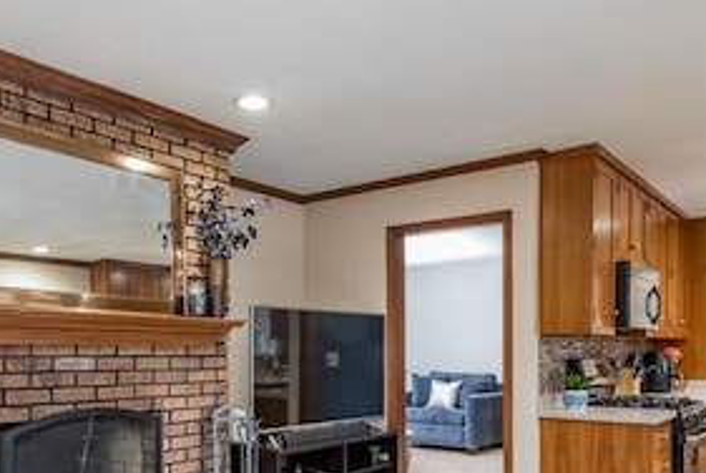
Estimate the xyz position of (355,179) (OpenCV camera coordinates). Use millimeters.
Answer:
(0, -343, 4693)

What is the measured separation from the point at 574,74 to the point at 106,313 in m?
2.19

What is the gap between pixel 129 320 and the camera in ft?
9.24

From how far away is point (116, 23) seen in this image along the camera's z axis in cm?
252

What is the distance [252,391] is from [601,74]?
2256 millimetres

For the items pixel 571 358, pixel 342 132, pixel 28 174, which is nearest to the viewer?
pixel 28 174

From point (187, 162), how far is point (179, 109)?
0.95 ft

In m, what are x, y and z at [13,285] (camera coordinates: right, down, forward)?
(-1.37, 0.20, 2.62)

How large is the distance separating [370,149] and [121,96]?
1.45 meters

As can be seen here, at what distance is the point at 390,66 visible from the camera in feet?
9.62

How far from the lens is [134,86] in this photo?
3069 millimetres

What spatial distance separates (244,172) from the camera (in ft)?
14.5

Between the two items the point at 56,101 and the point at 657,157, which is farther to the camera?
the point at 657,157

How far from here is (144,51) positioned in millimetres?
2746

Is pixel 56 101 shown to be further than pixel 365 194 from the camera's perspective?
No

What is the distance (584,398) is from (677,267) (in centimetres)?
235

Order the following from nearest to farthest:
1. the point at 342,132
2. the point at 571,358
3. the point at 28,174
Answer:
the point at 28,174
the point at 342,132
the point at 571,358

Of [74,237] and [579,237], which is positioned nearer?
[74,237]

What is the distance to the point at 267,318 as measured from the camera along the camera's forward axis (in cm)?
378

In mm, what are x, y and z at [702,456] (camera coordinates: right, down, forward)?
(2202, 1416, 4268)

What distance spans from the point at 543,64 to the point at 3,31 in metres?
2.07

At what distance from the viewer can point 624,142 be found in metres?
3.96

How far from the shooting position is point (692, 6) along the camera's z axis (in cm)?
250
